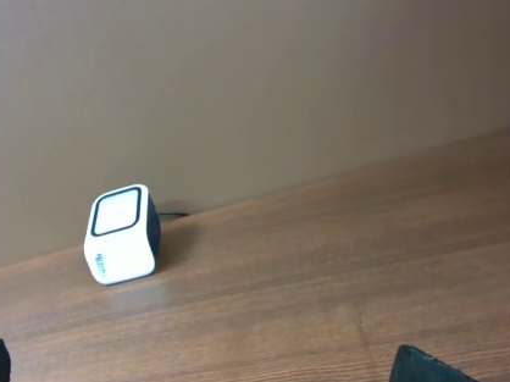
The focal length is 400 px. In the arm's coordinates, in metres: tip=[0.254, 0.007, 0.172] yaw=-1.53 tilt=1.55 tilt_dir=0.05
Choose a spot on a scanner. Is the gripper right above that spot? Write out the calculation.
Scanner: at (120, 234)
Going straight down, the gripper lands: below the picture
Gap right in the picture ≈ -0.151 m
Gap up in the picture ≈ 0.374 m
Picture right, in the arm's axes = (cos(yaw), sin(yaw)) = (cos(-1.53), sin(-1.53)) = (0.041, -0.999)
Picture up, in the arm's axes = (-sin(yaw), cos(yaw)) = (0.999, 0.041)
Move = gap right × picture right + gap up × picture up = -0.151 × (0.041, -0.999) + 0.374 × (0.999, 0.041) = (0.367, 0.166) m
New position = tip + move = (0.254, 0.007) + (0.367, 0.166) = (0.621, 0.173) m
Distance to move = √(0.367² + 0.166²) = 0.403 m
Lined up (within 0.02 m)? 0.403 ≥ 0.02, so no
